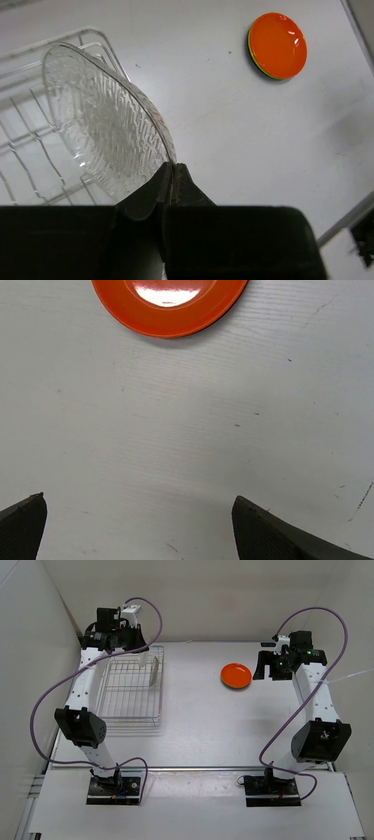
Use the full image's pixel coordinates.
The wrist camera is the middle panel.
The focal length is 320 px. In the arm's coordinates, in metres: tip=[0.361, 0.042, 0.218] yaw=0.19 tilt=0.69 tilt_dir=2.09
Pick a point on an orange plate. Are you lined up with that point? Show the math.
Orange plate: pixel (170, 287)
Going straight down, the gripper lands at: (195, 437)
Error right in the picture ≈ -0.027 m
Error up in the picture ≈ 0.144 m
Picture right, in the arm's axes = (cos(yaw), sin(yaw)) = (cos(0.19), sin(0.19)) = (0.982, 0.189)
Picture up, in the arm's axes = (-sin(yaw), cos(yaw)) = (-0.189, 0.982)
Move = error right × picture right + error up × picture up = -0.027 × (0.982, 0.189) + 0.144 × (-0.189, 0.982) = (-0.054, 0.136) m
Goal = tip + move = (0.361, 0.042) + (-0.054, 0.136) = (0.307, 0.178) m
Distance to move = √((-0.054)² + 0.136²) = 0.146 m
Lined up (within 0.02 m)? 0.146 ≥ 0.02, so no
